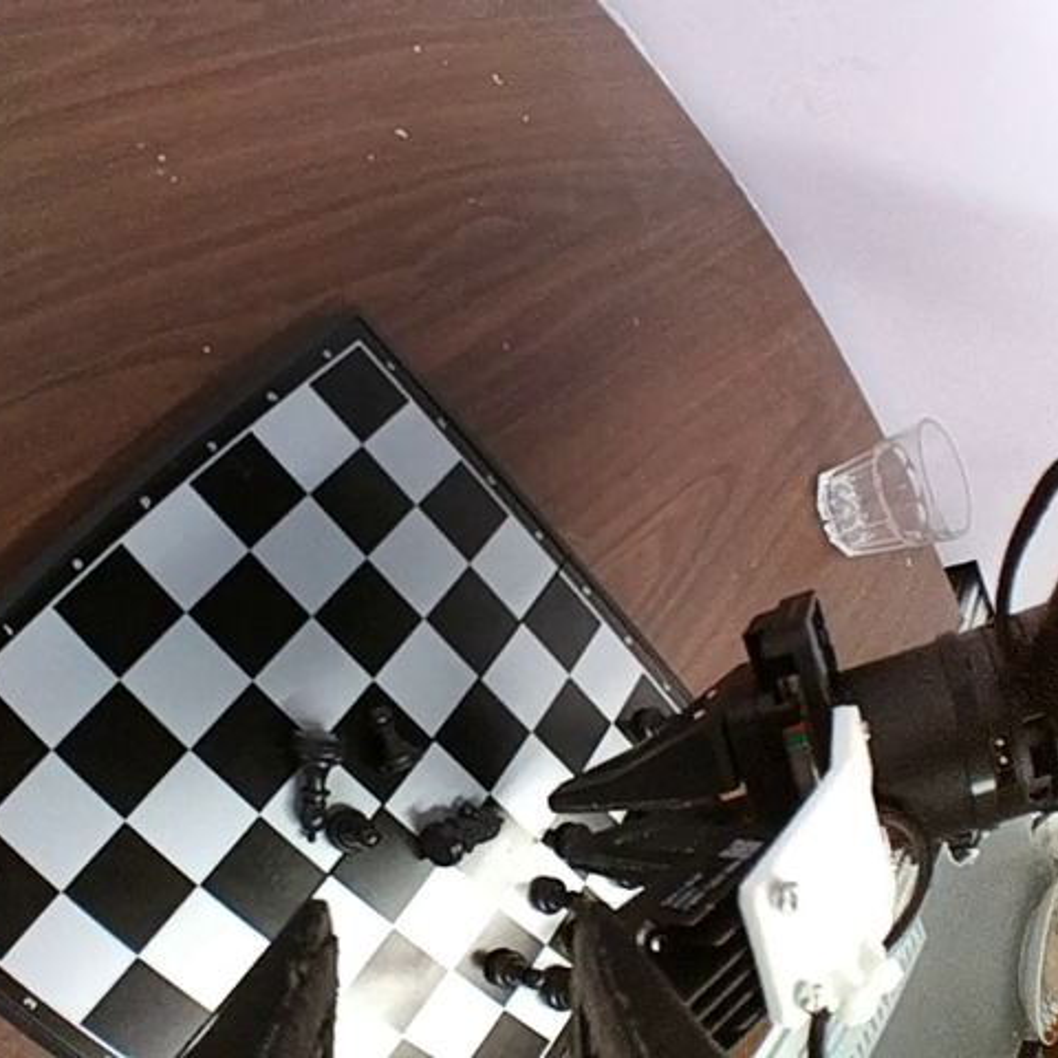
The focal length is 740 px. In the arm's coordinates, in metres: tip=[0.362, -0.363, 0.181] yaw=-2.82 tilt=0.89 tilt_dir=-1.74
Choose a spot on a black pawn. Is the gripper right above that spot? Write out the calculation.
Black pawn: at (397, 754)
Where the gripper would land: (220, 846)
Offset right in the picture: about 0.062 m
Offset up in the picture: about 0.034 m
Picture right, in the arm's axes = (cos(yaw), sin(yaw)) = (cos(-2.82), sin(-2.82)) = (-0.949, -0.316)
Picture up, in the arm's axes = (-sin(yaw), cos(yaw)) = (0.316, -0.949)
Move = offset right * picture right + offset up * picture up = 0.062 * (-0.949, -0.316) + 0.034 * (0.316, -0.949) = (-0.048, -0.052) m
Goal = tip + move = (0.362, -0.363) + (-0.048, -0.052) = (0.314, -0.415) m
Length of the move = sqrt((-0.048)^2 + (-0.052)^2) = 0.071 m
Lined up (within 0.02 m)? 0.071 >= 0.02, so no
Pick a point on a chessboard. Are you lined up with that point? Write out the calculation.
Chessboard: at (65, 810)
Where the gripper would land: (220, 846)
Offset right in the picture: about -0.051 m
Offset up in the picture: about 0.008 m
Picture right, in the arm's axes = (cos(yaw), sin(yaw)) = (cos(-2.82), sin(-2.82)) = (-0.949, -0.316)
Picture up, in the arm's axes = (-sin(yaw), cos(yaw)) = (0.316, -0.949)
Move = offset right * picture right + offset up * picture up = -0.051 * (-0.949, -0.316) + 0.008 * (0.316, -0.949) = (0.051, 0.009) m
Goal = tip + move = (0.362, -0.363) + (0.051, 0.009) = (0.413, -0.354) m
Length of the move = sqrt(0.051^2 + 0.009^2) = 0.052 m
Lined up (within 0.02 m)? 0.052 >= 0.02, so no
